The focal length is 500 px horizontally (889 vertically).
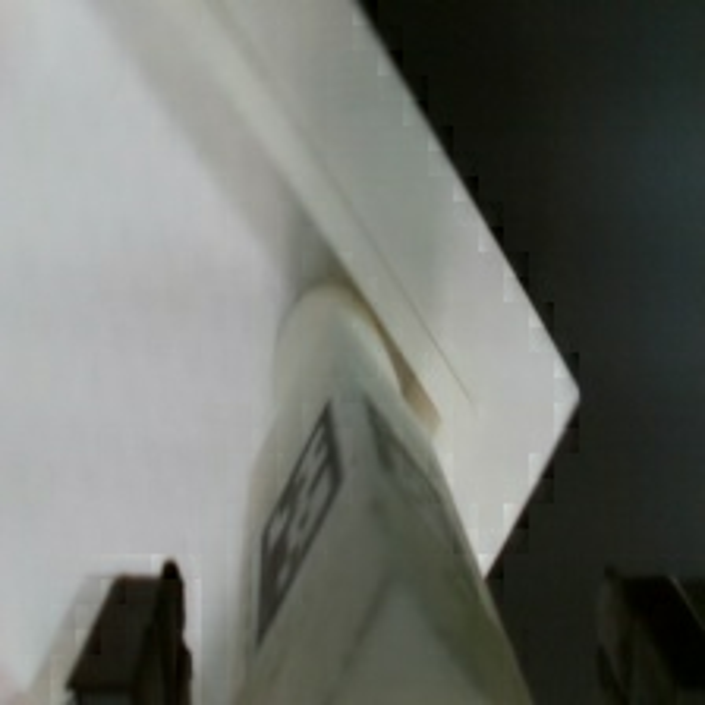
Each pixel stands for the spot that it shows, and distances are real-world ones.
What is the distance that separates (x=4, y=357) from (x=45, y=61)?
1.82 inches

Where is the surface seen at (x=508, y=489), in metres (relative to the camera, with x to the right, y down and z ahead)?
(0.040, 0.021, 0.131)

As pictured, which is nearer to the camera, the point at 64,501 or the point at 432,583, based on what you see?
the point at 432,583

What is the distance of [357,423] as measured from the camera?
3.20 inches

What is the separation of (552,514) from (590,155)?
0.07 m

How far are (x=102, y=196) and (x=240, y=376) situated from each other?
0.04 metres

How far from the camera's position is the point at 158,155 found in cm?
13.1

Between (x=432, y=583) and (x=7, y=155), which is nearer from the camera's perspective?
(x=432, y=583)

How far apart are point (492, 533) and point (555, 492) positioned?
45mm

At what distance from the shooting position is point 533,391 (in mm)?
127

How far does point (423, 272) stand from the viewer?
0.12m

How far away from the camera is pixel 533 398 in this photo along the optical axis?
128 millimetres

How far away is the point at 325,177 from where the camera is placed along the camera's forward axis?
0.11 m

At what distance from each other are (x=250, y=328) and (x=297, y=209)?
23 mm

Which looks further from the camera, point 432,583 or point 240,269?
point 240,269

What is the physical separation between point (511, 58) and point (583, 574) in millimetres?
101

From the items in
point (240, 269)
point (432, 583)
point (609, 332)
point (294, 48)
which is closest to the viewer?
point (432, 583)

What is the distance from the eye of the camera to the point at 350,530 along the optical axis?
0.211ft

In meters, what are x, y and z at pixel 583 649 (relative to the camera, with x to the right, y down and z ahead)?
(0.080, 0.060, 0.176)

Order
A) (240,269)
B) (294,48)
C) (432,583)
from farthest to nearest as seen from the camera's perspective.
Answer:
(240,269) → (294,48) → (432,583)

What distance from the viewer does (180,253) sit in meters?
0.14

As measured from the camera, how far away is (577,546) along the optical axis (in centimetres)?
16.9

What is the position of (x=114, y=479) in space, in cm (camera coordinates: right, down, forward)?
(-7.0, 2.1, 14.3)
